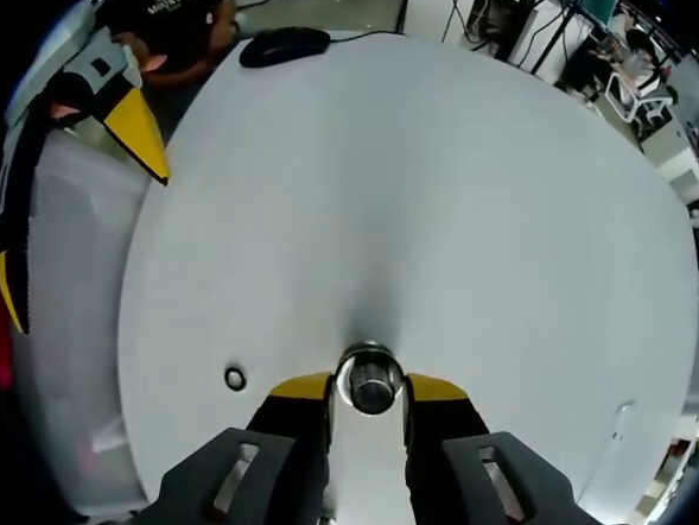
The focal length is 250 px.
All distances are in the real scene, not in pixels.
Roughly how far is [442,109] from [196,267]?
253 mm

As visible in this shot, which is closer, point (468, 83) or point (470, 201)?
point (470, 201)

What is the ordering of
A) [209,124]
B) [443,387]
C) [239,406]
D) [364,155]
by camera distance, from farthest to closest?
[209,124] > [364,155] > [239,406] > [443,387]

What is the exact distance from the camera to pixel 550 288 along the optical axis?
15.6 cm

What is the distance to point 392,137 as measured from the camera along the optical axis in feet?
0.612

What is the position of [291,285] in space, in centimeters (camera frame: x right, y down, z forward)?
(-3.9, 1.6, 16.7)

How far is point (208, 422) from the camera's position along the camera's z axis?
14.8 centimetres

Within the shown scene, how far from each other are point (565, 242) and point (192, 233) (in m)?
0.322

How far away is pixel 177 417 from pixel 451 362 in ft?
0.752

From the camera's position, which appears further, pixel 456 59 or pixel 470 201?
pixel 456 59

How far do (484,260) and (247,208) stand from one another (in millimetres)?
181

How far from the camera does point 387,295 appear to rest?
16.3 cm

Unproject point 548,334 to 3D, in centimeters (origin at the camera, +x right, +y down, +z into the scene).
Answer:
(15.9, 5.7, 14.9)

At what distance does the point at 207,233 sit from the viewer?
0.179 m

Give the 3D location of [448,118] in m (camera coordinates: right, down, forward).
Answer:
(0.088, -0.132, 0.190)

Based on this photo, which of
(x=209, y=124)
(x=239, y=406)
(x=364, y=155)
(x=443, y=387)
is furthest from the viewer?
(x=209, y=124)

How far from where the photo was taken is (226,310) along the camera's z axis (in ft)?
0.544

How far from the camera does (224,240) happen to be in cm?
17.6

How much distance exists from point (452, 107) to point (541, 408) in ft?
0.923

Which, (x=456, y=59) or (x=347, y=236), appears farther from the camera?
(x=456, y=59)

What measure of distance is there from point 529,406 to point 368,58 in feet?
1.217

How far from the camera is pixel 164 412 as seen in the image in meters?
0.150

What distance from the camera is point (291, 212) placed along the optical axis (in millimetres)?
177
